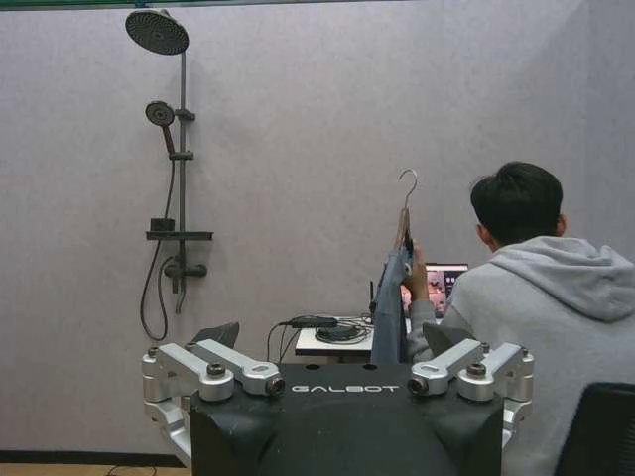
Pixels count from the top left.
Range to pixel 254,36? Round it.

Approximately 1.8 m

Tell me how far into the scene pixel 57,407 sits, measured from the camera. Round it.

Approximately 1.9 m

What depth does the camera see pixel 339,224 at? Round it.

Approximately 1.8 m

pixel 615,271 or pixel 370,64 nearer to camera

Pixel 615,271

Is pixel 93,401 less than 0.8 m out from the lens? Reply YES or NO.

NO

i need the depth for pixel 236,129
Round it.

Approximately 1.8 m

